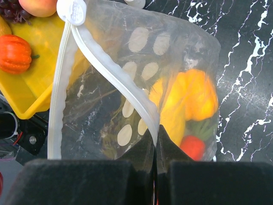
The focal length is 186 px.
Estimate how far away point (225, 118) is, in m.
0.338
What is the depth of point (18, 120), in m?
0.442
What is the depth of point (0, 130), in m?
0.400
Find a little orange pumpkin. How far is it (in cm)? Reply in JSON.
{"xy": [13, 54], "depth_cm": 38.9}
